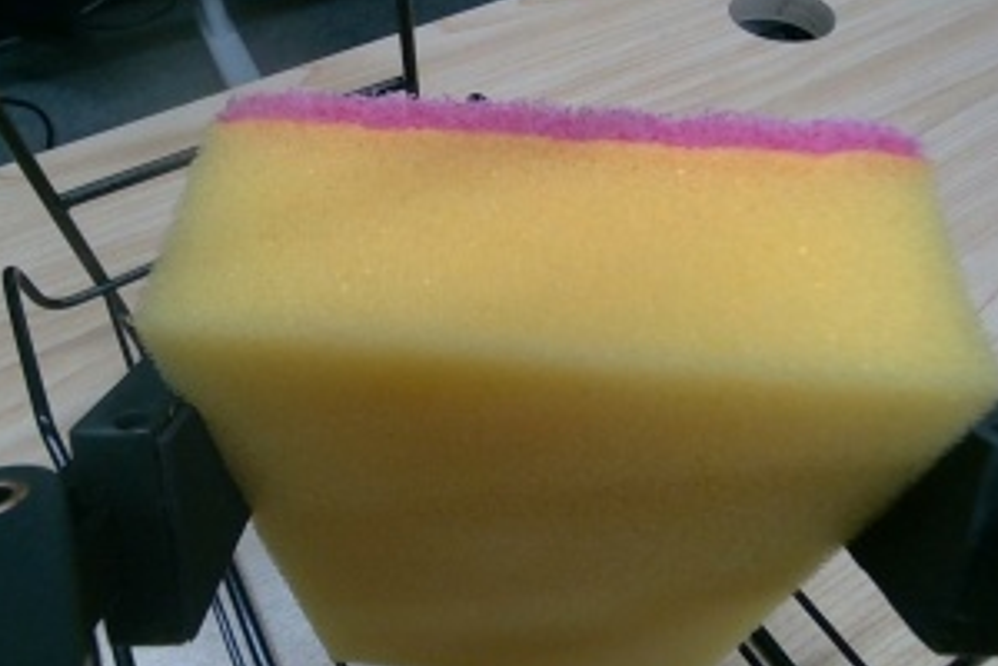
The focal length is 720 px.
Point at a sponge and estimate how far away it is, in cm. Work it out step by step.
Pixel: (570, 344)
Edges: (165, 371), (979, 415)
Size in the image = √((979 − 165)² + (415 − 371)²) = 815 px
Actual size ≈ 5.9 cm
Depth = focal length × actual size ÷ size in the image = 720 × 5.9 ÷ 815 = 5.2 cm
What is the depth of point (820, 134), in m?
0.06
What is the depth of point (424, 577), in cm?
8.6
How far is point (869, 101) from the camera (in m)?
0.30
